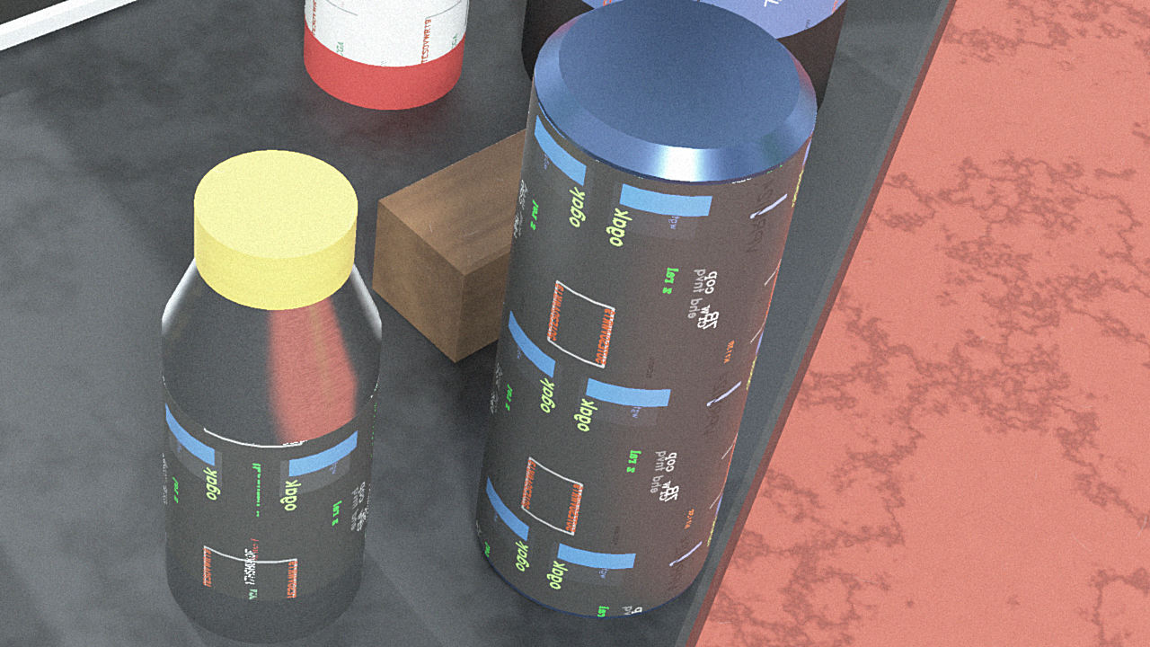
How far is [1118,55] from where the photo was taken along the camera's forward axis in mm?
1984

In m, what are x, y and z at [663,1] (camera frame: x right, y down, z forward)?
(0.017, -0.062, 0.422)

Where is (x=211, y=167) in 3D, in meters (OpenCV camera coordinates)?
(-0.095, -0.041, 0.574)

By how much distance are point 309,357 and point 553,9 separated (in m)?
0.20

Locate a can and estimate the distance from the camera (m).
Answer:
[636, 297], 0.411 m

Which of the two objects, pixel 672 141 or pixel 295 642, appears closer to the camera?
pixel 672 141

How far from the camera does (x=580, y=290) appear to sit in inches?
16.35

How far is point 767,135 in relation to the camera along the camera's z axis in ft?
1.30

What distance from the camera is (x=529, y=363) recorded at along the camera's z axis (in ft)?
1.44

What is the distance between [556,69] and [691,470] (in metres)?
0.09

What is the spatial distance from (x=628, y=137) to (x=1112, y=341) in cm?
138.3

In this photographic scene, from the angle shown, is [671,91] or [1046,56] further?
[1046,56]

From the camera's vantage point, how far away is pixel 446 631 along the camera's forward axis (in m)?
0.48

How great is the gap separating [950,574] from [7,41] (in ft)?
3.43

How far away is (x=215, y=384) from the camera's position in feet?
1.37

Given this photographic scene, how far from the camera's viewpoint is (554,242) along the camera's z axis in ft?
1.35

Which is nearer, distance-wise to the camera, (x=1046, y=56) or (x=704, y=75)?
(x=704, y=75)

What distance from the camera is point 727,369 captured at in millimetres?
434
